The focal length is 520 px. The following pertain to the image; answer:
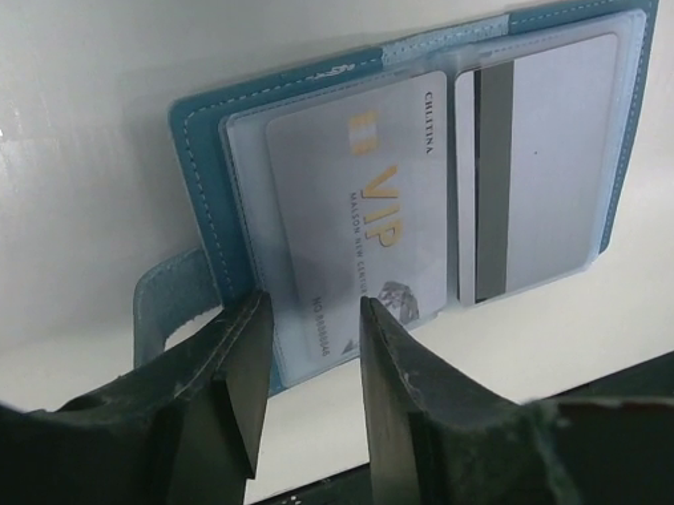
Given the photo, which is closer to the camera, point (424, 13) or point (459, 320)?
point (424, 13)

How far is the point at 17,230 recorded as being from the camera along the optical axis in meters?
0.13

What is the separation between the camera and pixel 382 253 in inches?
6.34

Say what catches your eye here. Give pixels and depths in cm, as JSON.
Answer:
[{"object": "VIP card", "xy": [356, 214], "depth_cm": 15.0}]

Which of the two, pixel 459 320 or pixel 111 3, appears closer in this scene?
pixel 111 3

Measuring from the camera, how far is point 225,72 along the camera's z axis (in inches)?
4.99

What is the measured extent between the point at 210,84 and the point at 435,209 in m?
0.07

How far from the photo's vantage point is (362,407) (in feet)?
0.70

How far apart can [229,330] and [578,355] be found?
0.681 feet

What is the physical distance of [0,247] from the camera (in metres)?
0.13

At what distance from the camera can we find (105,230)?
0.445 feet

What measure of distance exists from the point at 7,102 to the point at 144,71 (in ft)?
0.10

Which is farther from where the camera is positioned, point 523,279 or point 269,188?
point 523,279

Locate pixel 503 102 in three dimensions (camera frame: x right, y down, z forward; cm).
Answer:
(4.8, -4.3, 15.0)

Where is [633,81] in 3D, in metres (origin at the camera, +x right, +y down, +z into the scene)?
(0.097, -0.056, 0.170)

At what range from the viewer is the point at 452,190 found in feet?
0.52

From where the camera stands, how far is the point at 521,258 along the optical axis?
0.18 meters

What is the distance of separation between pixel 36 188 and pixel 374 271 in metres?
0.10
